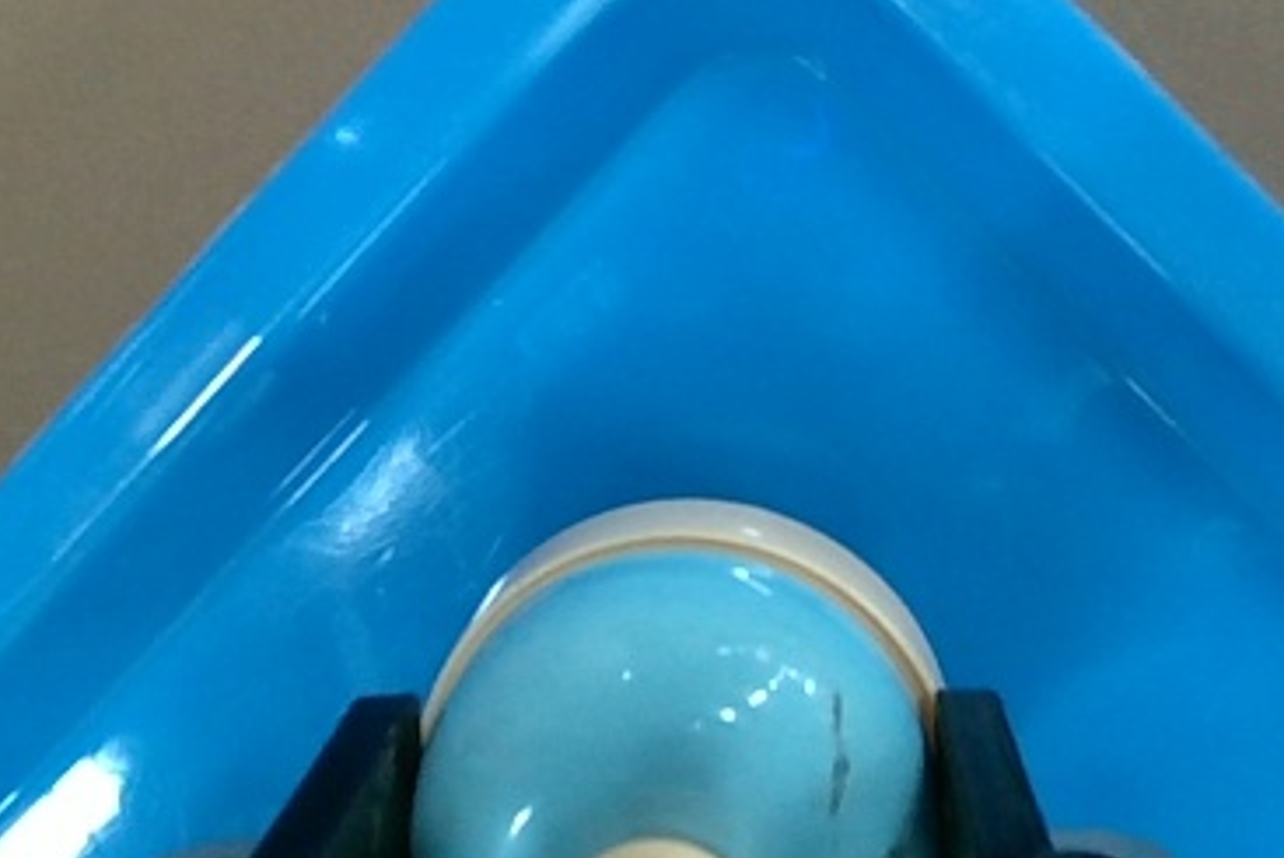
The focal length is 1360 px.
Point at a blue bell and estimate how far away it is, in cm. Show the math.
Location: (669, 796)
Edge pixels: (418, 794), (928, 794)
Span in the image = 928 - 418 = 510 px
Actual span ≈ 5.1 cm
Depth = focal length × actual span / span in the image = 1360 × 5.1 / 510 = 13.6 cm
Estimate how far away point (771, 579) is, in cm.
14.4
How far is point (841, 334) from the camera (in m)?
0.178
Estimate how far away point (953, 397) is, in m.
0.179
